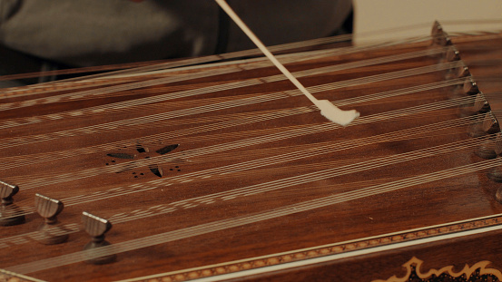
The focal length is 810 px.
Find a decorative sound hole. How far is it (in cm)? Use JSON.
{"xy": [142, 155], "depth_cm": 58.1}
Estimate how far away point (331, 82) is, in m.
0.674
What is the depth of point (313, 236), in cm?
51.8
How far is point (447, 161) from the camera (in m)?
0.581
